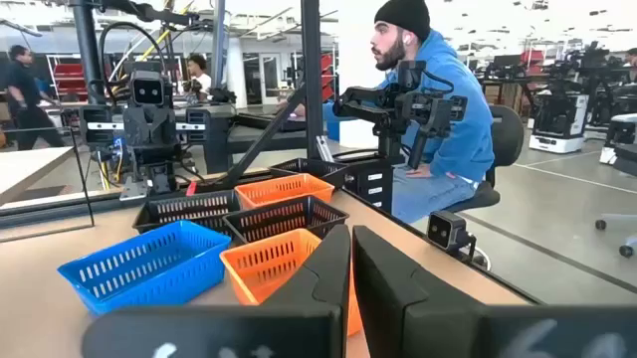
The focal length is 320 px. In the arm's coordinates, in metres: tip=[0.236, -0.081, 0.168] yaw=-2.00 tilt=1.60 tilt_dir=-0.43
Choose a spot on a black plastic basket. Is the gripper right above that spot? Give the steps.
Black plastic basket: at (304, 213)
Going straight down, the gripper lands: below the image
Gap right in the image ≈ -0.042 m
Gap up in the image ≈ 0.400 m
Image right, in the arm's axes = (cos(yaw), sin(yaw)) = (cos(-2.00), sin(-2.00)) = (-0.416, -0.909)
Image up, in the arm's axes = (-sin(yaw), cos(yaw)) = (0.909, -0.416)
Move = gap right × image right + gap up × image up = -0.042 × (-0.416, -0.909) + 0.400 × (0.909, -0.416) = (0.381, -0.128) m
New position = tip + move = (0.236, -0.081) + (0.381, -0.128) = (0.617, -0.209) m
Length of the move = √(0.381² + (-0.128)²) = 0.402 m
Lined up (within 0.02 m)? 0.402 ≥ 0.02, so no
